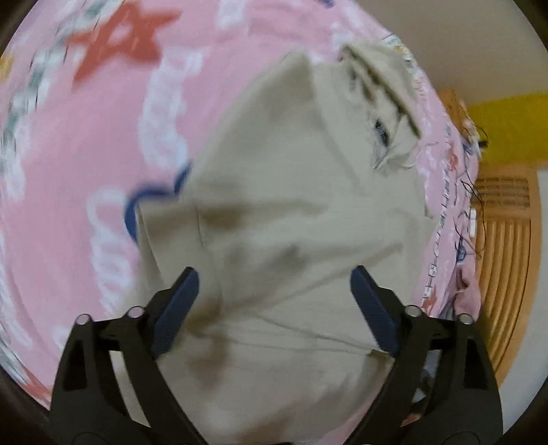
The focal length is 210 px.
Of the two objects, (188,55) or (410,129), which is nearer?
(188,55)

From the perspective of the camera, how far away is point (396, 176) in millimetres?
369

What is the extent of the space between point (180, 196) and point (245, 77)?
0.166 m

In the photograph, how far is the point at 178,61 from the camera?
0.594 feet

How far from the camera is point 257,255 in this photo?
0.239 metres

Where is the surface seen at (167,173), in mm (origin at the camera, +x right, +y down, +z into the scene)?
(-105, -41, 188)

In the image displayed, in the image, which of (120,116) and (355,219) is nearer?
(120,116)

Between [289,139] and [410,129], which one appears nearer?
[289,139]

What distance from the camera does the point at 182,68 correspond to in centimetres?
18.5

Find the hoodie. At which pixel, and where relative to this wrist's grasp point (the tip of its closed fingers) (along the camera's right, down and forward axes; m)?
[291,205], offset (0.020, -0.047, 0.132)

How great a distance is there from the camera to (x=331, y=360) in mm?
301

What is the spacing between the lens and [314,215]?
278mm

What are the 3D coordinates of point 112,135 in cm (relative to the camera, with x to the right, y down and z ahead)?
(-16.3, -8.1, 15.6)

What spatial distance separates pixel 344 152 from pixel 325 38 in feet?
0.773

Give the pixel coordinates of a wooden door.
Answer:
[507,240]

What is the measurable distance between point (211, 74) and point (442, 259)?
30.17 inches

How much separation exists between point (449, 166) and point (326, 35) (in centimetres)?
60.1

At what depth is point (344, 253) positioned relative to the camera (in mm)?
298

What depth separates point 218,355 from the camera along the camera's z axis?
21.4cm
